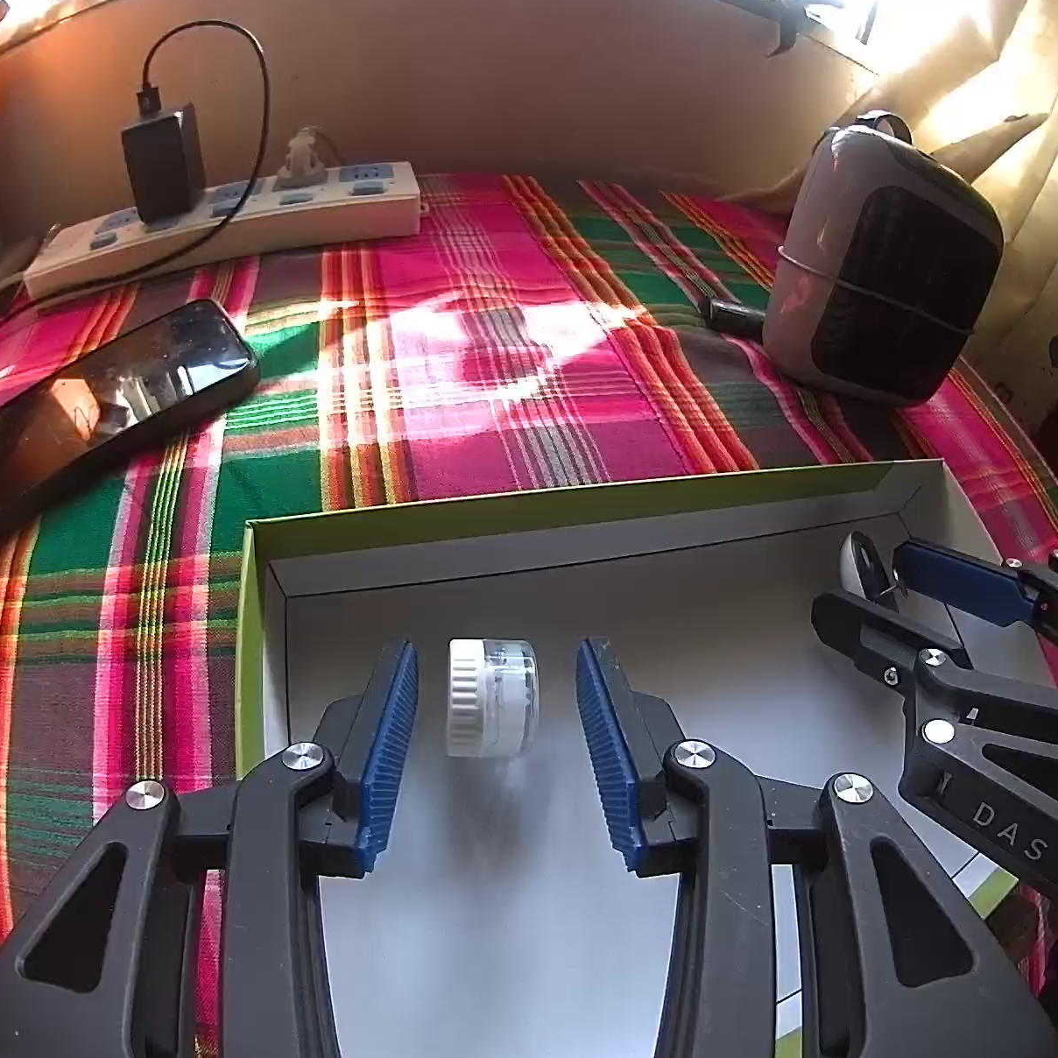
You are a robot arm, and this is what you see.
> Distance of the small jar at pixel column 491, row 697 relative to the box at pixel column 566, row 504 (centimeters)?
5.2 cm
> Check whether the width of the small jar is under 4 cm. (Y/N)
Y
> the depth at the small jar (centimeters)?
10.6 cm
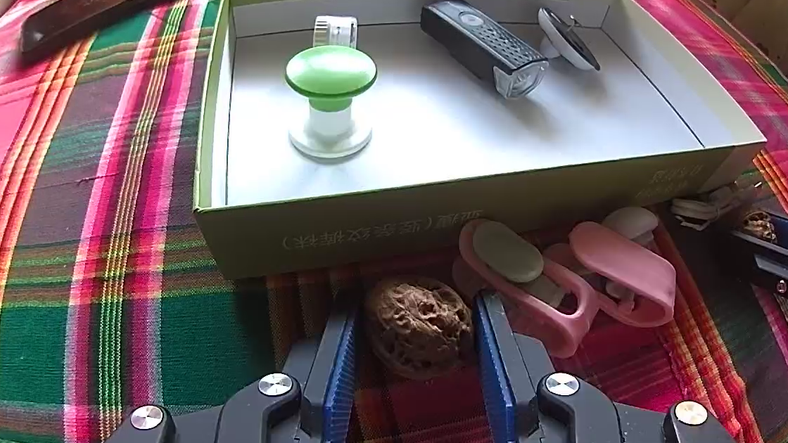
> Distance of the rough walnut at pixel column 420, row 326 relative to the open green cardboard box at pixel column 346, row 231 (centimeters)?
3.6 cm
> Check whether the width of the rough walnut is under 1 cm. (Y/N)
N
> the depth at the rough walnut (centimeters)?
10.0 cm
